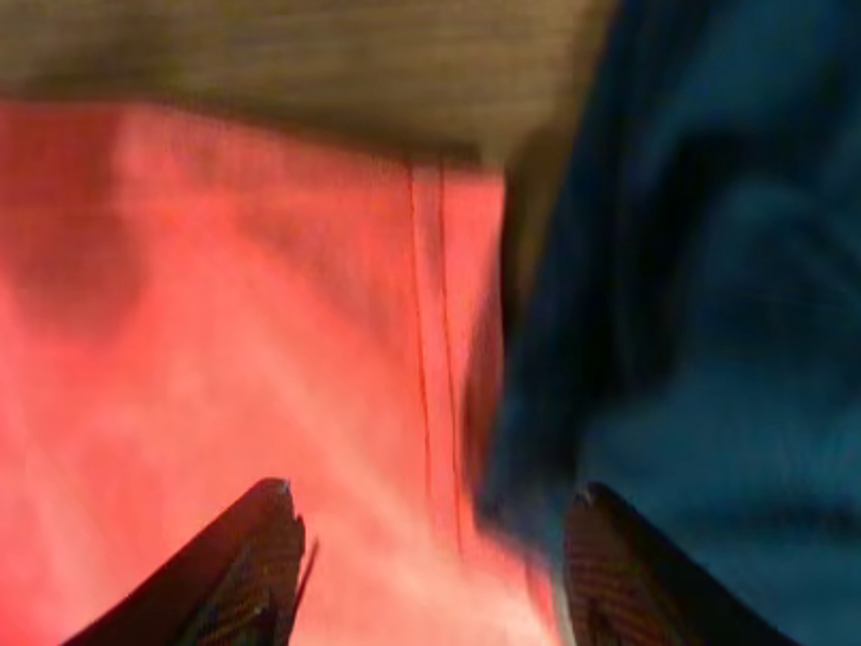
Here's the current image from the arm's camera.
Prompt: Give the distance from the end effector fingertips to the navy garment at (812,360). In cm, please.
Response: 7.8 cm.

